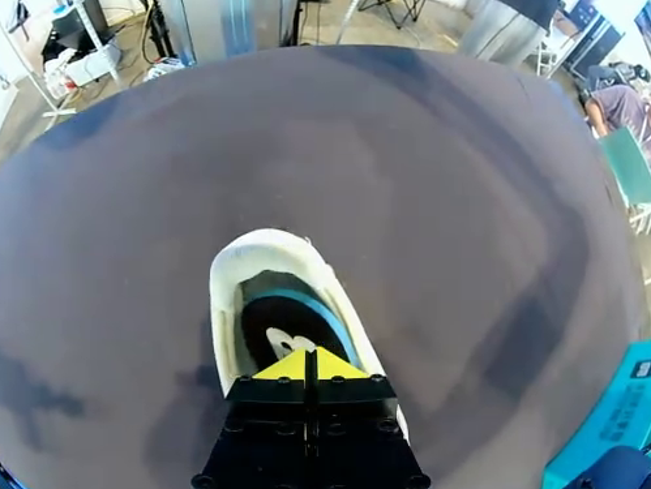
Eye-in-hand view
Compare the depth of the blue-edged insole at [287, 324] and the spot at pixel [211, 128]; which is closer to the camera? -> blue-edged insole at [287, 324]
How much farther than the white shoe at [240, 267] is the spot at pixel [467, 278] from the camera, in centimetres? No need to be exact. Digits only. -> 13
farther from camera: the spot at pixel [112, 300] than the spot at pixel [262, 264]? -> yes
